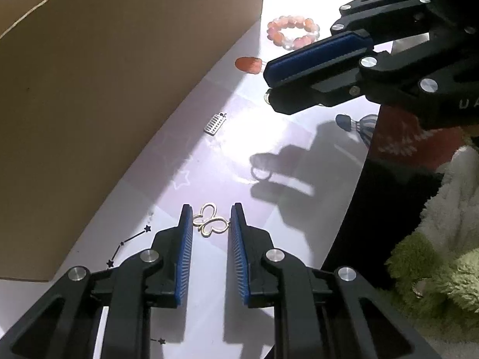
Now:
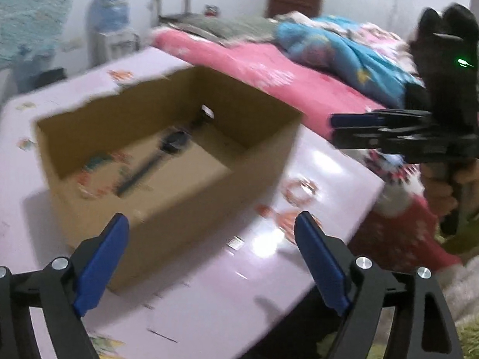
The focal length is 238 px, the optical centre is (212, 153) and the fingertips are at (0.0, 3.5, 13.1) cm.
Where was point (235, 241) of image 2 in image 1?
[216, 121]
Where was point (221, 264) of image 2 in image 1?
[203, 167]
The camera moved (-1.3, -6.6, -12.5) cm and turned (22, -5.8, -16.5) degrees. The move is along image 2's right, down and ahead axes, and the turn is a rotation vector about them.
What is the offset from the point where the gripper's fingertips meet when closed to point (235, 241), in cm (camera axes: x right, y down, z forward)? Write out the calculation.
Match in image 1: (216, 121)
Lens distortion: too large to triangulate
Depth by eye ~ 27.8 cm
Right of the camera ~ 2.8 cm
Down from the camera ~ 10.9 cm
From the fingertips = (right, down, depth) - fingertips = (2.8, 10.9, 27.8) - (0.0, 3.5, 13.1) = (2.8, 7.4, 14.7) cm
If I closed now, would that point be between the fingertips? no
